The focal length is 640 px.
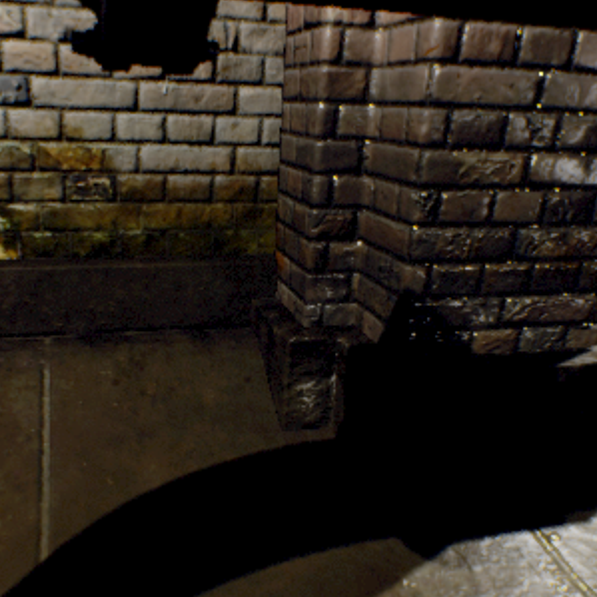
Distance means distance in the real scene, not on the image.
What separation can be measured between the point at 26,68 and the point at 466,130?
1254mm

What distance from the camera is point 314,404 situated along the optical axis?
1885mm

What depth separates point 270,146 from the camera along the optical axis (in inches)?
84.8

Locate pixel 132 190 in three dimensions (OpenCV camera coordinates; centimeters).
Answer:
(-54, -34, 205)

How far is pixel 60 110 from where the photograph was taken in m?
1.92

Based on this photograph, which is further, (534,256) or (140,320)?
(140,320)

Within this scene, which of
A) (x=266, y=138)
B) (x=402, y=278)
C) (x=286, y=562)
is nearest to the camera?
(x=286, y=562)

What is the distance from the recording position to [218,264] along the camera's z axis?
82.8 inches

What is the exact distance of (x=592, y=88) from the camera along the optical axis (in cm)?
167

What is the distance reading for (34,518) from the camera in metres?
1.51

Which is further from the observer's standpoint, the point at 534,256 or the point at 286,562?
the point at 534,256

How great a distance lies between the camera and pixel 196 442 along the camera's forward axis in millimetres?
1788

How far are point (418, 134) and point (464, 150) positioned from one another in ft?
0.40

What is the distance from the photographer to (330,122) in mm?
1773

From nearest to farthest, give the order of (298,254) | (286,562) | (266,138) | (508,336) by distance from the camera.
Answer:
(286,562)
(508,336)
(298,254)
(266,138)

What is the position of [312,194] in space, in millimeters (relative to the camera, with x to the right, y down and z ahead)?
(33, -288, 1825)

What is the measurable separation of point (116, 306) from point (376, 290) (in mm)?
835

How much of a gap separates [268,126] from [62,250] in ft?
2.57

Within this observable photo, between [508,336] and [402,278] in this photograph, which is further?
[508,336]

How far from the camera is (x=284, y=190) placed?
2.07 m

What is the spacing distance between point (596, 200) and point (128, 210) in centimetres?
137

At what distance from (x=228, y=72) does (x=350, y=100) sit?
484mm

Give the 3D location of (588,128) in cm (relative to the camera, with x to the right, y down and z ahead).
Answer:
(72, -42, 169)
